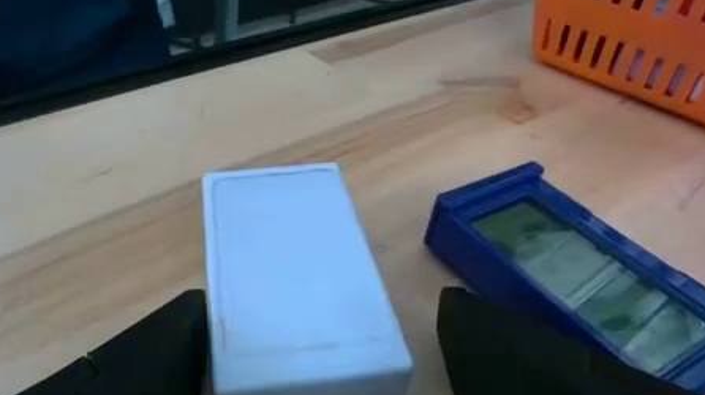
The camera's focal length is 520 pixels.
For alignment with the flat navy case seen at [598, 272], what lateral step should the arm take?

right by 5.5 centimeters

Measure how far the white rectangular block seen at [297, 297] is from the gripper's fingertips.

1.6 centimeters

